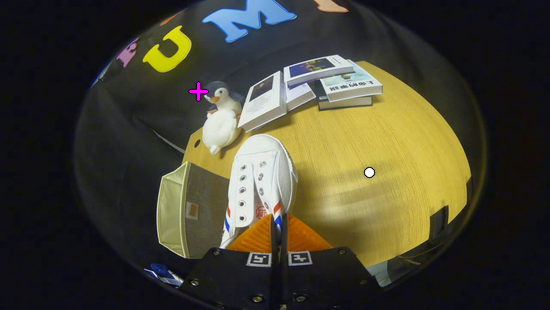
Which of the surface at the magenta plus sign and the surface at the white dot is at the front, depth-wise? The surface at the white dot
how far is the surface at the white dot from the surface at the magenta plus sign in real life Approximately 87.3 cm
